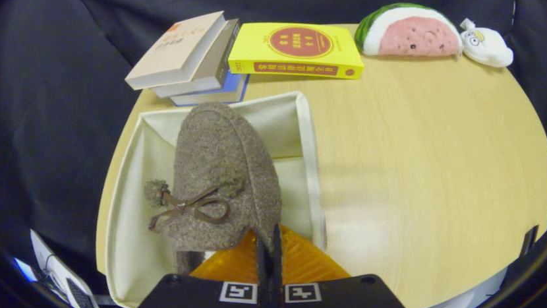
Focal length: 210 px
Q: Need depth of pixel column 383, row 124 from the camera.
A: 13.0 inches.
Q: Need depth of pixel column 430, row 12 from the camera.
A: 10.8 inches.
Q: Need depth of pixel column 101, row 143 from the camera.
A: 26.5 inches.
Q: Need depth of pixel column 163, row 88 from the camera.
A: 14.9 inches.
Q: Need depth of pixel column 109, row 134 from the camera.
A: 27.7 inches.
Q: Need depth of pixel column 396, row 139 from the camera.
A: 12.2 inches.
